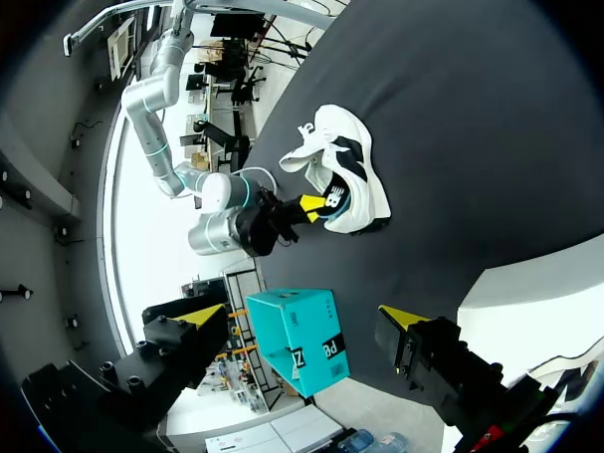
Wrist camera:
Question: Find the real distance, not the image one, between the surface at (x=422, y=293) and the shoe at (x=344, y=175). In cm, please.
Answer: 24.9 cm.

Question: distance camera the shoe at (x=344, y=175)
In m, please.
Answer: 0.343 m.

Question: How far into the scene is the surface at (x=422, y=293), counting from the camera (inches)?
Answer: 12.4 in.

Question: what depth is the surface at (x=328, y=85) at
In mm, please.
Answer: 450 mm.

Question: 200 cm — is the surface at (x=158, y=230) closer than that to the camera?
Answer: No.

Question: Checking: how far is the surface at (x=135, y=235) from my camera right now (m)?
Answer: 2.504 m.

